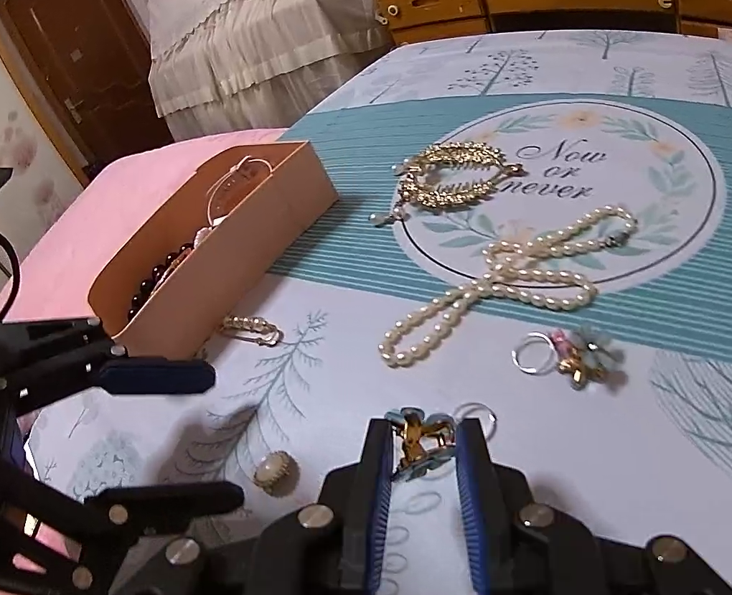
Depth reading at point (588, 349)?
Answer: around 0.152 m
is point (180, 458) further away than 0.3 m from cam
Answer: nope
point (345, 11) further from lens than point (146, 254)
Answer: yep
Work out which of point (359, 291) and point (489, 78) is closer to the camera.
Answer: point (359, 291)
What's the camera's distance to point (129, 436)?
Answer: around 0.233 m
How far are point (359, 291) and point (129, 436) from each other?
Answer: around 0.168 m
